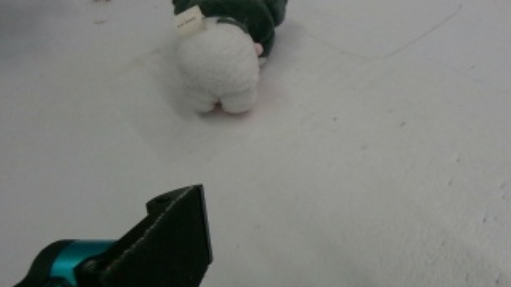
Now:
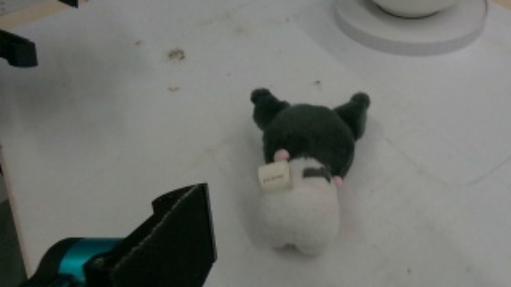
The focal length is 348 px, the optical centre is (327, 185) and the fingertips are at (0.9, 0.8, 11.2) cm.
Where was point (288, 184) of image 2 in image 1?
[201, 25]
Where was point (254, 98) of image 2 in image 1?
[174, 0]
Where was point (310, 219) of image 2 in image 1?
[226, 54]
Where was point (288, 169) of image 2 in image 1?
[201, 15]
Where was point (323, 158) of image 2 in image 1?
[239, 19]
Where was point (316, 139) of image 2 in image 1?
[231, 4]
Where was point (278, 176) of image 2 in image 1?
[191, 18]
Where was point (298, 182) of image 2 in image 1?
[212, 26]
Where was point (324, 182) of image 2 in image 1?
[240, 31]
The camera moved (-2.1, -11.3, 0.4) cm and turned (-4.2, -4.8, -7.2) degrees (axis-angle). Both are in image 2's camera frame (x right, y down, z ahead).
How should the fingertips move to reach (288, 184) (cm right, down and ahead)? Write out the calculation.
Match in image 1: (201, 25)
Lens distortion: small
Without the rotation = (201, 25) rotated by (4.2, 4.8, 7.2) degrees = (252, -16)
Parallax in y = -16 - 184 = -200 px
Pixels from centre = -16 - 185 = -201 px
Depth = (focal length × move down - pixels from centre × move ahead) / parallax = (348 × (-11.3) - (-201) × 0.4) / (-200) = (-3932.4 - (-80.4)) / (-200) = -3852 / (-200) = 19.3 cm
Right of the camera = (x - centre x) × depth / focal length = (288 - 327) × 19.3 / 348 = -2.2 cm
Down from the camera = (y - centre y) × depth / focal length = (184 - 185) × 19.3 / 348 = -0.1 cm
From the fingertips = (right, down, depth) - fingertips = (-2.2, -0.1, 19.3) - (0.9, 0.8, 11.2) = (-3.1, -0.9, 8.1) cm
Is that point where the fingertips would close? no
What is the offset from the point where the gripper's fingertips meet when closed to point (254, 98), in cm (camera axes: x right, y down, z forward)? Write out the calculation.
Match in image 1: (174, 0)
Lens distortion: small
Without the rotation = (174, 0) rotated by (4.2, 4.8, 7.2) degrees = (228, -44)
Parallax in y = -44 - 98 = -142 px
Pixels from centre = -44 - 185 = -229 px
Depth = (focal length × move down - pixels from centre × move ahead) / parallax = (348 × (-11.3) - (-229) × 0.4) / (-142) = (-3932.4 - (-91.6)) / (-142) = -3840.8 / (-142) = 27.0 cm
Right of the camera = (x - centre x) × depth / focal length = (254 - 327) × 27.0 / 348 = -5.7 cm
Down from the camera = (y - centre y) × depth / focal length = (98 - 185) × 27.0 / 348 = -6.8 cm
From the fingertips = (right, down, depth) - fingertips = (-5.7, -6.8, 27.0) - (0.9, 0.8, 11.2) = (-6.6, -7.6, 15.8) cm
Is that point where the fingertips would close? no
